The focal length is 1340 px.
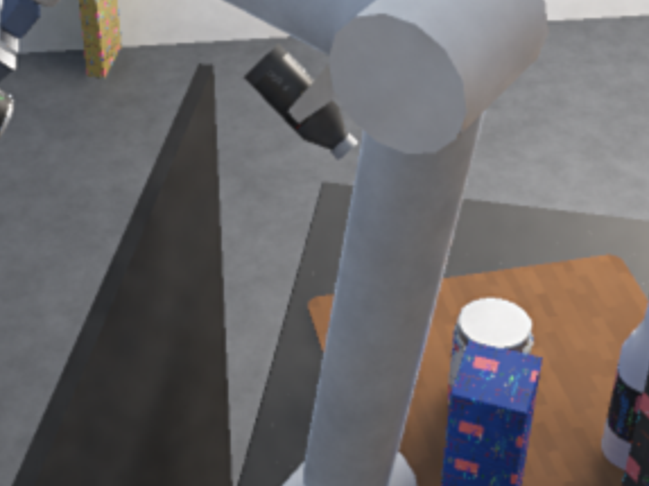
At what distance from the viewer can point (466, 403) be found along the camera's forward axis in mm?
1213

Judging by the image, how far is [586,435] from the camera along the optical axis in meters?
1.45

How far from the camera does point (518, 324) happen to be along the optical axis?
140.0cm

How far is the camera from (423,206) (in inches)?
36.50
